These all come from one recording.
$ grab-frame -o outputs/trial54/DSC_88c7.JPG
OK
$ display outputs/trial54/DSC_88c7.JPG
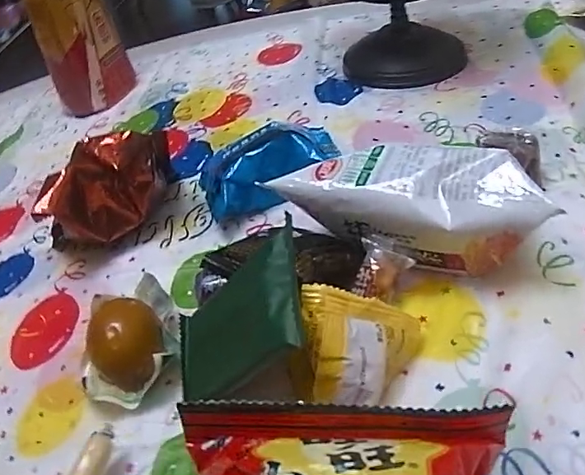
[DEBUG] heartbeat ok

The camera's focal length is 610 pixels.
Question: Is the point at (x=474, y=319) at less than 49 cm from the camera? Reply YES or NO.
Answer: YES

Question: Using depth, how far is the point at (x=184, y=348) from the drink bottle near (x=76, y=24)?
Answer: roughly 35.5 cm

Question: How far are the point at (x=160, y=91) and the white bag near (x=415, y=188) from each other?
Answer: roughly 33.7 cm

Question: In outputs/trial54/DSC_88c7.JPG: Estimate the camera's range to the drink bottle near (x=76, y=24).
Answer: roughly 49.0 cm

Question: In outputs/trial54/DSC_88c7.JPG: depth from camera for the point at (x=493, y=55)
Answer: roughly 44.7 cm

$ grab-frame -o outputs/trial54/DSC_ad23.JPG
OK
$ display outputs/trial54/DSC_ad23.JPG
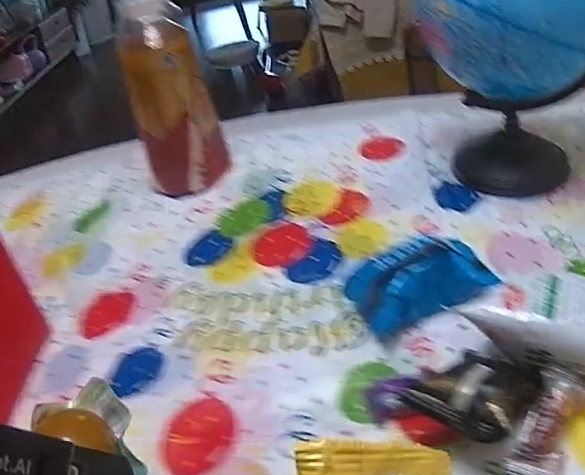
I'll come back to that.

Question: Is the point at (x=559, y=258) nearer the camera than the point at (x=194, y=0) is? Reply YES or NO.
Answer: YES

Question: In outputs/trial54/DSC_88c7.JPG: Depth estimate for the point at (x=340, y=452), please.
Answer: roughly 14.5 cm

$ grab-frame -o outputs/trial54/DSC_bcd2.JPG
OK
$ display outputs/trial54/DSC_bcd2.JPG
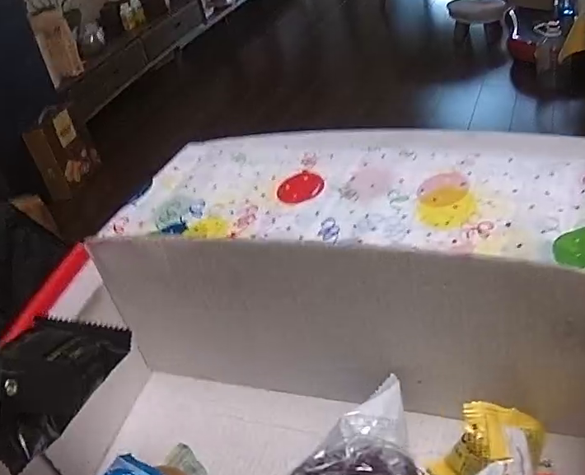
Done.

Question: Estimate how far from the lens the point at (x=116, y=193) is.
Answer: roughly 221.1 cm

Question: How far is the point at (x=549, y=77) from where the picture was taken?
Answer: roughly 217.5 cm

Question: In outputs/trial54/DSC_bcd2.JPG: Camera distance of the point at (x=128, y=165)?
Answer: roughly 235.7 cm

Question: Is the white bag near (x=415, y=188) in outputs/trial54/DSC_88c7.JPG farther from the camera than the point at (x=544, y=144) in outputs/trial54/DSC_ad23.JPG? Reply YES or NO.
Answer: NO

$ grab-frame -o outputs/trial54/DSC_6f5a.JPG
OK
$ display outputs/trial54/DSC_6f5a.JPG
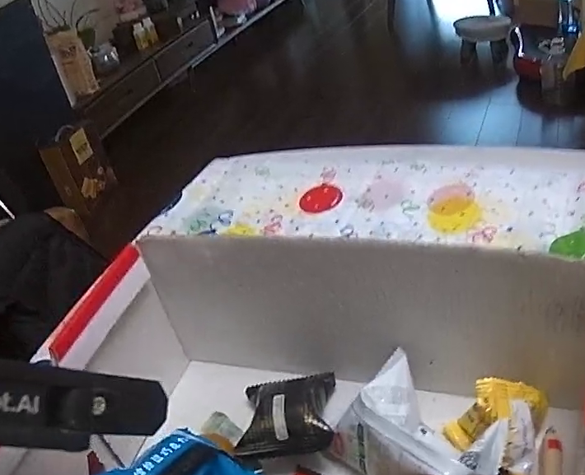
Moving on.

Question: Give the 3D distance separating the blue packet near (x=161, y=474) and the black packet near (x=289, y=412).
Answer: roughly 8.7 cm

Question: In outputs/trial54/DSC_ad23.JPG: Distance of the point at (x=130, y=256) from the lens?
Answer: roughly 48.6 cm

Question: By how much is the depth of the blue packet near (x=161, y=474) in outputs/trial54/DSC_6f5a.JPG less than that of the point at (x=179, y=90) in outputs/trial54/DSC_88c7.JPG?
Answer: 25.0 cm

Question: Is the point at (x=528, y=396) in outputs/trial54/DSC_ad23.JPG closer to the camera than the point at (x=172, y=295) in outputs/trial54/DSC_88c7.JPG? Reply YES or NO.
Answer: YES

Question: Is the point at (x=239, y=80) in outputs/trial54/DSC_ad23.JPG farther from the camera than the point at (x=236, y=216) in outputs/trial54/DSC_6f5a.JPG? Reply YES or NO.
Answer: YES

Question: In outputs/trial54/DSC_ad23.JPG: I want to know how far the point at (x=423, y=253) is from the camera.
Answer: roughly 35.2 cm

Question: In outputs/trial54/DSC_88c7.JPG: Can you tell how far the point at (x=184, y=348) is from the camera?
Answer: roughly 26.7 cm

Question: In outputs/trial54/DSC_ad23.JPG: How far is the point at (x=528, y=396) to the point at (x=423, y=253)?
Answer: roughly 11.1 cm

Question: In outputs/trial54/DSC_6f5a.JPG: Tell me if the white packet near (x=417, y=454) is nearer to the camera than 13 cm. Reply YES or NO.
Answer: NO

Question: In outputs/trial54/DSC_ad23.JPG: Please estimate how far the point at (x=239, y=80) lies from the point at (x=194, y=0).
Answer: roughly 73.3 cm

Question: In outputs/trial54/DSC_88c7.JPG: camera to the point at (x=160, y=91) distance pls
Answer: roughly 53.1 cm

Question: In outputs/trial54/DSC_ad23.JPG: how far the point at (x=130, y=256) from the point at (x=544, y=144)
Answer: roughly 35.0 cm

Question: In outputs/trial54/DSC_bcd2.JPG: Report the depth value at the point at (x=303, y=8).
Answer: roughly 359.7 cm

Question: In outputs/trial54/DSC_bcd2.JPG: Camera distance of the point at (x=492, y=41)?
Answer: roughly 266.7 cm

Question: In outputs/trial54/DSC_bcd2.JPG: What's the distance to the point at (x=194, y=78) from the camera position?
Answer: roughly 298.1 cm

